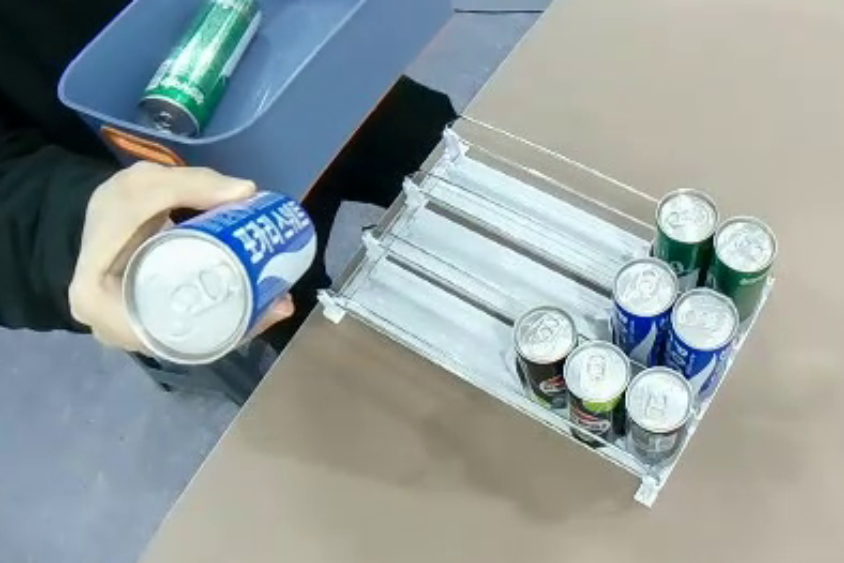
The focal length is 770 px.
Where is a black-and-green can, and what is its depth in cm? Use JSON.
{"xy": [185, 93], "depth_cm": 51.5}
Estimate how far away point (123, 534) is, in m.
1.674
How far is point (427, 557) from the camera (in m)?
0.680
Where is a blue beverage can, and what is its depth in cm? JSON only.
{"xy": [645, 285], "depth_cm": 58.8}
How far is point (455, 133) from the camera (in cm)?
82.1
